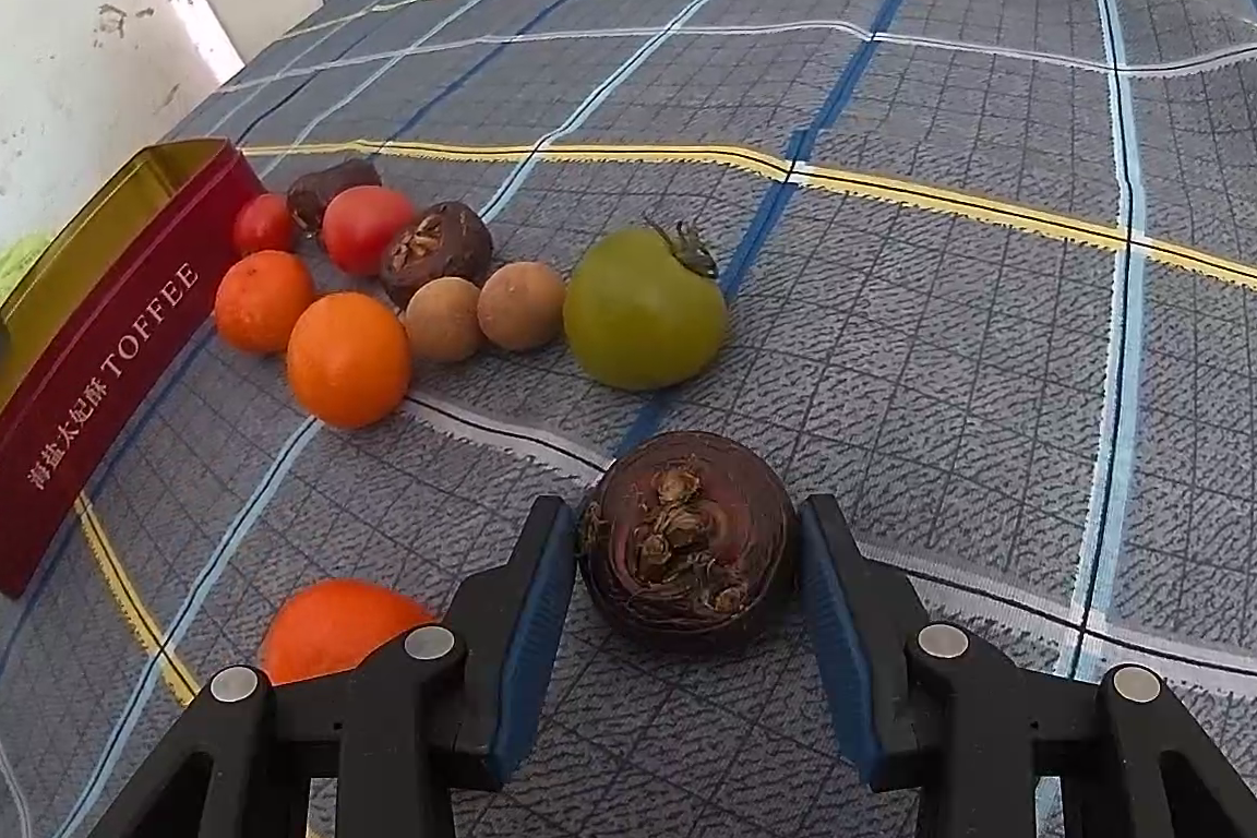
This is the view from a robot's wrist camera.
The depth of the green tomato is 0.141 m.
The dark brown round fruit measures 0.038 m across.
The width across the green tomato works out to 0.036 m.
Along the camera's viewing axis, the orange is 0.098 m out.
